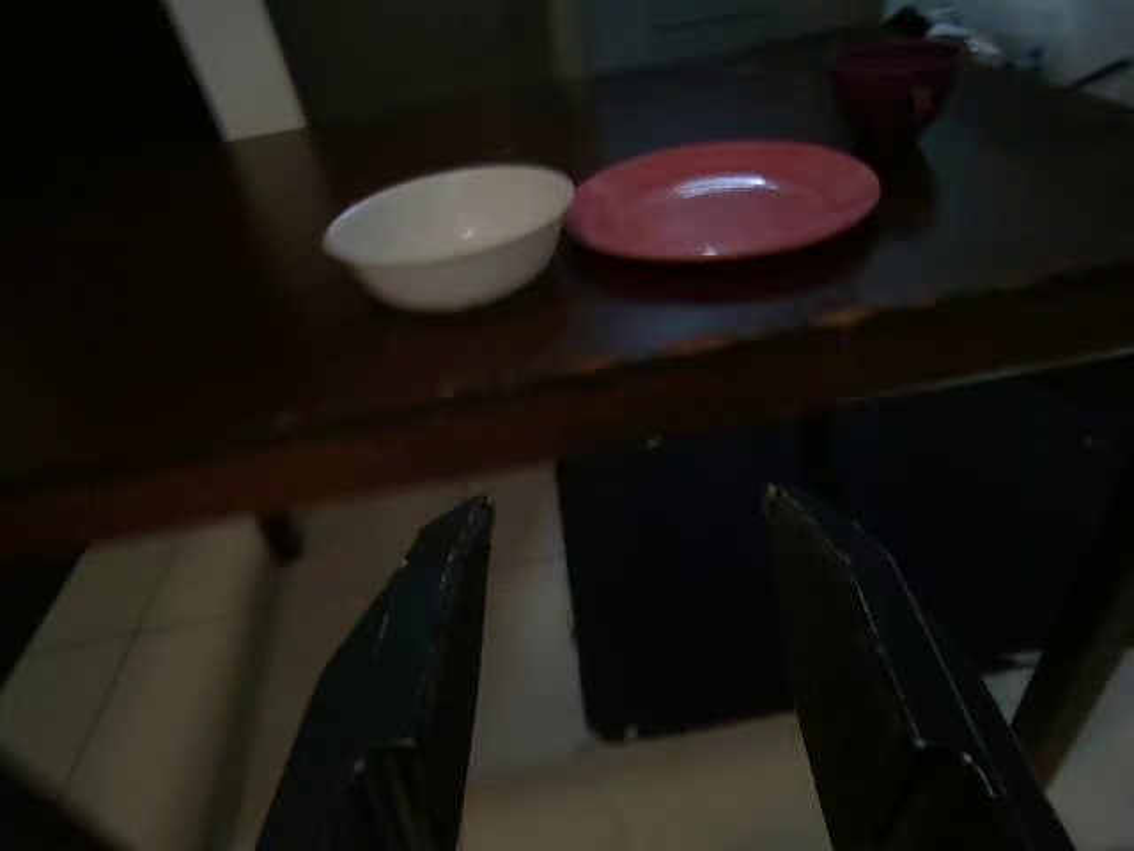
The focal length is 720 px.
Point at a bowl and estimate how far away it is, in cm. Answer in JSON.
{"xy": [452, 234], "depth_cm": 46.1}
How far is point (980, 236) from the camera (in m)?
0.39
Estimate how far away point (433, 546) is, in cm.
9.0
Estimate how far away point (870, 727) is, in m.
0.07
